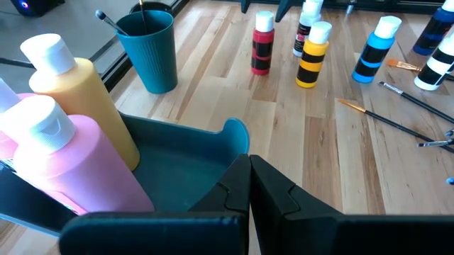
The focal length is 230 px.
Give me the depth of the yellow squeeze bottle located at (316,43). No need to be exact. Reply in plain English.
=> The distance between the lens and the yellow squeeze bottle located at (316,43) is 32 cm.
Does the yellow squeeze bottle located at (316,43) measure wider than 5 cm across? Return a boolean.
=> False
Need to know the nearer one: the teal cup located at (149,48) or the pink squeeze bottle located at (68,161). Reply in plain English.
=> Between the teal cup located at (149,48) and the pink squeeze bottle located at (68,161), the one closer to the camera is the pink squeeze bottle.
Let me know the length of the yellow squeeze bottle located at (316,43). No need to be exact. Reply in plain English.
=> End to end, the yellow squeeze bottle located at (316,43) spans about 10 cm.
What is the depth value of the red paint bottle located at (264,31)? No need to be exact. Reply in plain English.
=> The z-distance from the camera to the red paint bottle located at (264,31) is 35 cm.
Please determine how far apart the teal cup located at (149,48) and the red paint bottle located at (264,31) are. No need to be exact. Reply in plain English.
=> The actual distance between the teal cup located at (149,48) and the red paint bottle located at (264,31) is close to 17 cm.
